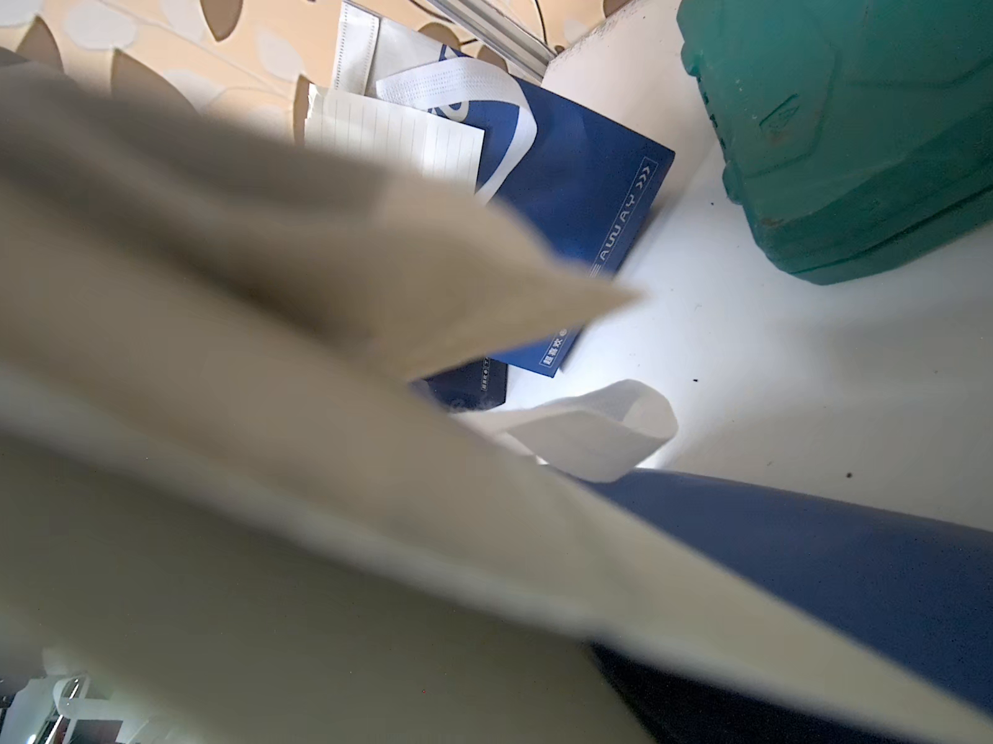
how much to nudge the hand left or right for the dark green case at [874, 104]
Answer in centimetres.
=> 17 centimetres right
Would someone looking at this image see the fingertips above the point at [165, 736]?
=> yes
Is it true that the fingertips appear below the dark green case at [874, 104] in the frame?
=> yes
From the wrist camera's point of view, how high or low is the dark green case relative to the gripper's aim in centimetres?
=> 10 centimetres up
